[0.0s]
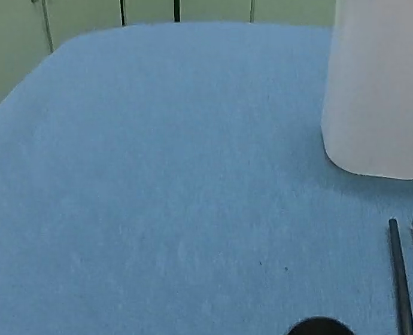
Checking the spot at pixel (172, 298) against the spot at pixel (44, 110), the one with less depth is the spot at pixel (172, 298).
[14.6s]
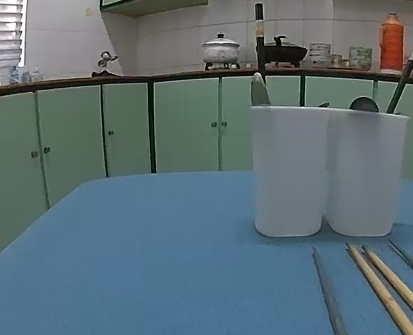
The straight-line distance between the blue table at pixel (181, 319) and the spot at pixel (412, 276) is 178 millimetres.
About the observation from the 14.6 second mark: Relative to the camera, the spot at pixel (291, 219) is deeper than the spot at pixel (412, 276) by 84 millimetres.
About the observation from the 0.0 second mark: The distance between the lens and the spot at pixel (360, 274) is 140 millimetres.
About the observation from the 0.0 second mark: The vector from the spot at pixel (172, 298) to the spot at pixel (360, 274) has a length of 79 millimetres.
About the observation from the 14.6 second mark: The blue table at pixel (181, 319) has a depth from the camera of 216 millimetres.
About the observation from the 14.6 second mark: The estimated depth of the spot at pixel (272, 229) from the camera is 334 millimetres.
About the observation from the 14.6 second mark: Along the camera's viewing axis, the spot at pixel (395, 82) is 1563 millimetres out.
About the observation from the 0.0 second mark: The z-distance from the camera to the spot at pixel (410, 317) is 119 millimetres.
